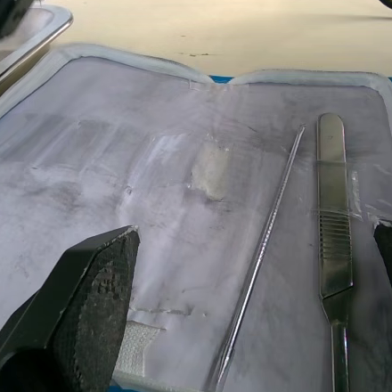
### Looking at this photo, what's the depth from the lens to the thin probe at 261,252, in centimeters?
From the viewpoint of this photo, the thin probe at 261,252 is 10.1 cm away.

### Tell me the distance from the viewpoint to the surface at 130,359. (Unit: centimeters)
Along the camera's viewing axis, the surface at 130,359 is 8.4 cm out.

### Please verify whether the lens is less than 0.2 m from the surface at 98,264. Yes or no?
Yes.

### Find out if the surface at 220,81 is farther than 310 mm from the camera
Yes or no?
No.

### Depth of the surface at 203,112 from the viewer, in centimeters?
Measured from the camera, the surface at 203,112 is 16.5 cm away.

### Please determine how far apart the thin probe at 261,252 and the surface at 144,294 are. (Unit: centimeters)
The actual distance between the thin probe at 261,252 and the surface at 144,294 is close to 3.5 cm.

